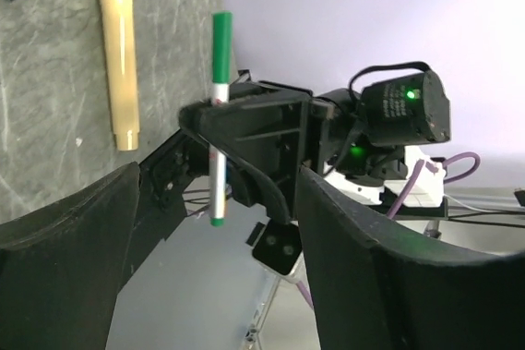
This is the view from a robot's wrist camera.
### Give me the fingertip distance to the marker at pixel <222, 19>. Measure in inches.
It's 3.9in.

